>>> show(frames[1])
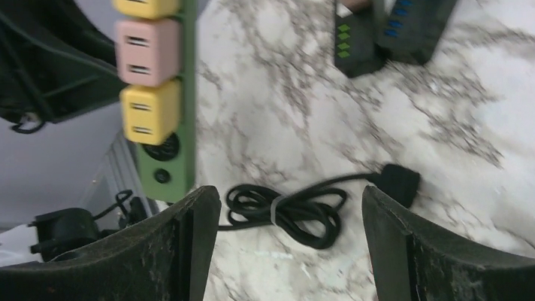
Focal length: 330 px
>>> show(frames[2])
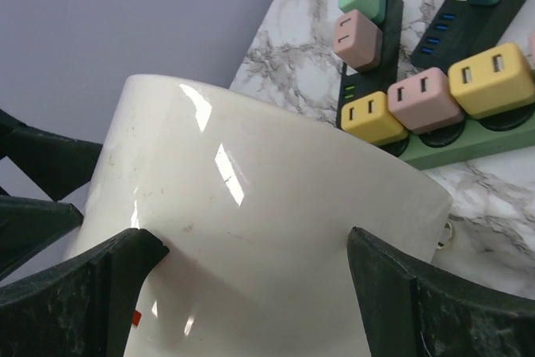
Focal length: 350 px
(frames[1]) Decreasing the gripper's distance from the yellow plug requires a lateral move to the left.
